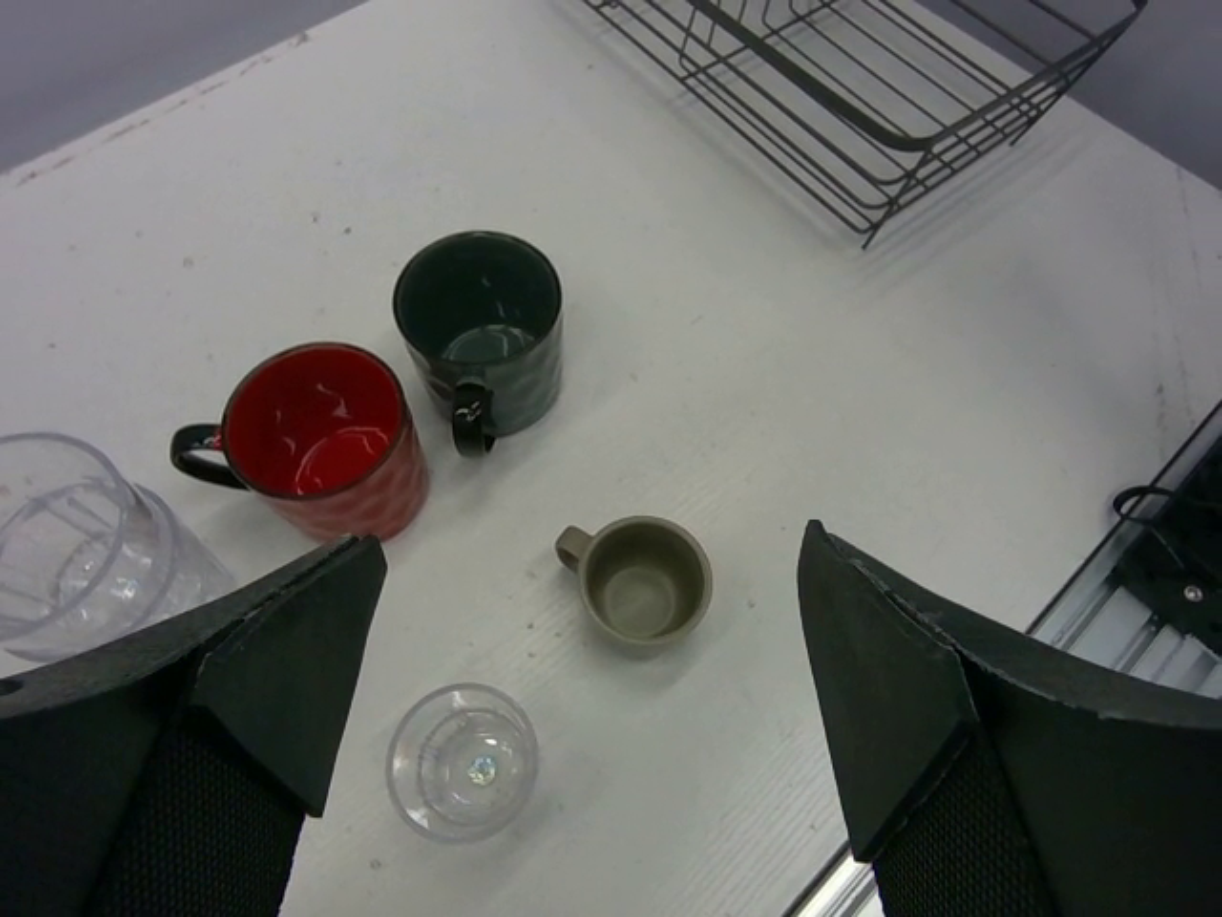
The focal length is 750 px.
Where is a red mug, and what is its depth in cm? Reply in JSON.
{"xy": [316, 430], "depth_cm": 42.3}
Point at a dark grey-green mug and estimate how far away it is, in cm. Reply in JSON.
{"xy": [642, 572], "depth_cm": 41.6}
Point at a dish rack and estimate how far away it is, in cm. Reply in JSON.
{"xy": [884, 138], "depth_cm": 43.4}
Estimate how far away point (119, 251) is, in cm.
50.4
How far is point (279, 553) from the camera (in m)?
0.419
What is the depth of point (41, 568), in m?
0.320
